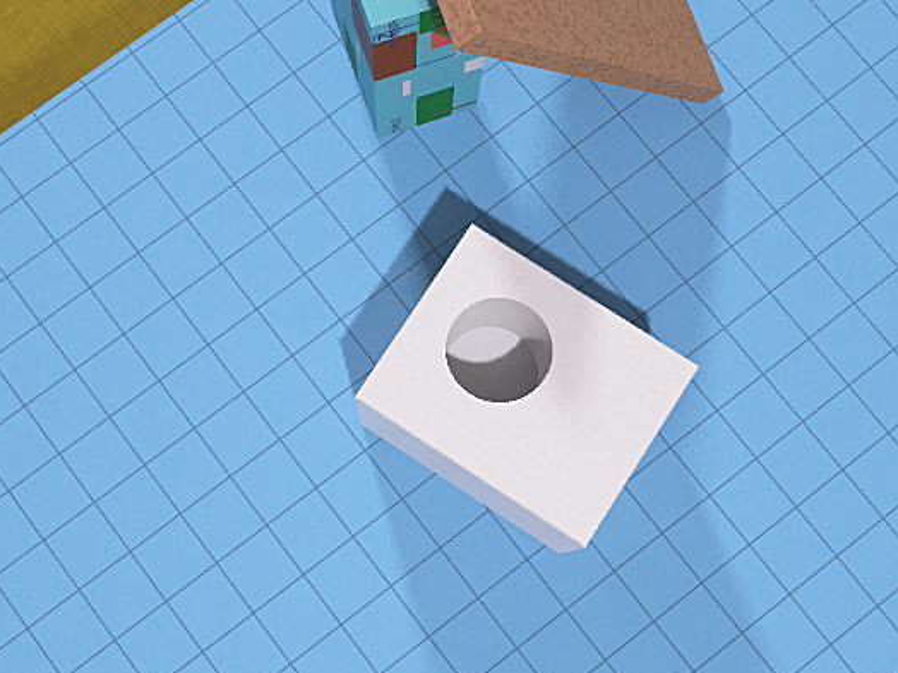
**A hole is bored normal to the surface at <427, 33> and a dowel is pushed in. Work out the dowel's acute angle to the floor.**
0°

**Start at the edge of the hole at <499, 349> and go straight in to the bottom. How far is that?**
3.6 centimetres

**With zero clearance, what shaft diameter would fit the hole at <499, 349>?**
3.1 centimetres

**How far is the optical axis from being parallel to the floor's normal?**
13°

